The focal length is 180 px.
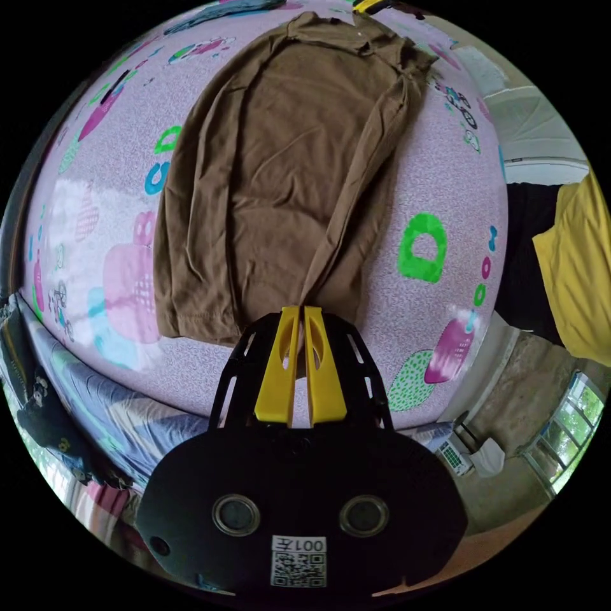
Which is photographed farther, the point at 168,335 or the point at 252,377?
the point at 168,335

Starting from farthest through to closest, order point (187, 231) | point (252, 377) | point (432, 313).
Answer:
point (432, 313)
point (187, 231)
point (252, 377)

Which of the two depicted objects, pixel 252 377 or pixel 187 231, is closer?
pixel 252 377

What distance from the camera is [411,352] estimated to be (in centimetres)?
24.7

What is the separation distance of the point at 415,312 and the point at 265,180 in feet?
0.82

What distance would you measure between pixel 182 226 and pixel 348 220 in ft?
0.57

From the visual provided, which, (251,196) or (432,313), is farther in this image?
(432,313)

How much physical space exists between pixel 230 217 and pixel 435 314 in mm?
303

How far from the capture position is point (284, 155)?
143 millimetres

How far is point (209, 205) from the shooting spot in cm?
14.8

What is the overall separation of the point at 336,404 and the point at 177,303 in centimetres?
19.4

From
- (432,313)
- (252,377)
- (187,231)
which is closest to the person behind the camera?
(252,377)

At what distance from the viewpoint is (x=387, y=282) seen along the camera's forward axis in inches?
8.17

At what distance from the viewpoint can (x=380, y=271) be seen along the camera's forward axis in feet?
0.67

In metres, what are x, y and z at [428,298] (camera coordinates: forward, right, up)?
(0.220, 0.172, 0.017)

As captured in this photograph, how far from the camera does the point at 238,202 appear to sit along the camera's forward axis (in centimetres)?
15.7

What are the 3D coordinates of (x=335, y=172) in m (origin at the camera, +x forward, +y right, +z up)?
(0.153, 0.028, 0.144)

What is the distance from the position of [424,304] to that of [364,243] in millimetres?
135

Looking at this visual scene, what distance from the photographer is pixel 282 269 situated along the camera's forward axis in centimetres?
18.7

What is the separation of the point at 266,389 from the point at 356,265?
0.15 meters

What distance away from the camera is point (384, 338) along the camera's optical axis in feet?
0.76

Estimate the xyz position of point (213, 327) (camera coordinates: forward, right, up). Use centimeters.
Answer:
(18.0, -10.5, -1.9)

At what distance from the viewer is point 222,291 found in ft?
0.57
